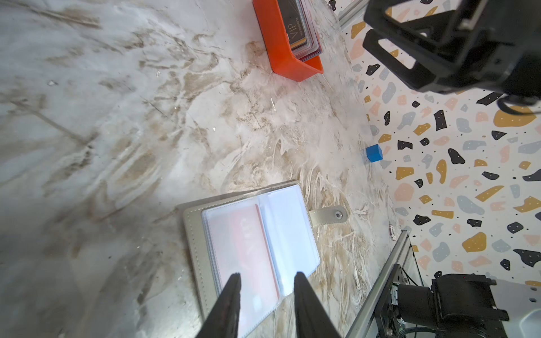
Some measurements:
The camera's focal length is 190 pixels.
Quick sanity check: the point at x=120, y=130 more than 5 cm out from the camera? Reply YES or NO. YES.
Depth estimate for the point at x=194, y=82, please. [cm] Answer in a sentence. The depth of the point at x=194, y=82 is 17.9 cm.
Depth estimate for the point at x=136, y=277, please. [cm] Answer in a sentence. In camera coordinates, the point at x=136, y=277 has a depth of 11.6 cm.
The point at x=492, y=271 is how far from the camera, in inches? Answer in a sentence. In camera coordinates, the point at x=492, y=271 has a depth of 20.6 in.
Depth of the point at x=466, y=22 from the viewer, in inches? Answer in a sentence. The camera is separated from the point at x=466, y=22 by 5.0 in.
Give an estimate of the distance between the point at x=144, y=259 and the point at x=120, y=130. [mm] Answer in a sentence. The real-world distance between the point at x=144, y=259 and the point at x=120, y=130 is approximately 81 mm.
